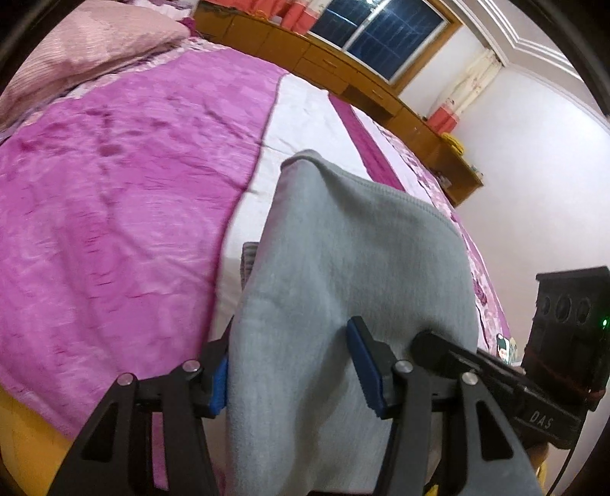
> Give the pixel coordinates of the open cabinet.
not found
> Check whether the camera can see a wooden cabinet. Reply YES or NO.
YES
